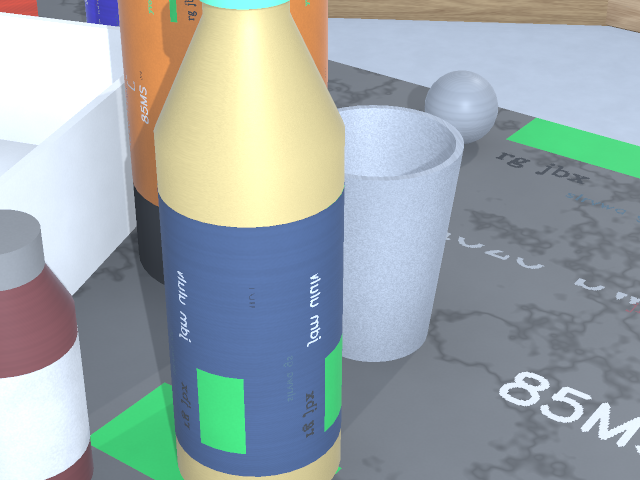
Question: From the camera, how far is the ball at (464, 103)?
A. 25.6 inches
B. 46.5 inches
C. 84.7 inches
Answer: A

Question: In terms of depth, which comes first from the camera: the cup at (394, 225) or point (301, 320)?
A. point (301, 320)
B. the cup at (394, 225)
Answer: A

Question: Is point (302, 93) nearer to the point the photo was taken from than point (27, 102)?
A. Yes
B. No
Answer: A

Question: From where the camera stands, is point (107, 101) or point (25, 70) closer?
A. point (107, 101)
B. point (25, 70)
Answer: A

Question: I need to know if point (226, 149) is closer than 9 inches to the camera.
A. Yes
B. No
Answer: B

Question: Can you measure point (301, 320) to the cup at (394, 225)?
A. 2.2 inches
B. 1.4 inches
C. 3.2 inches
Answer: C

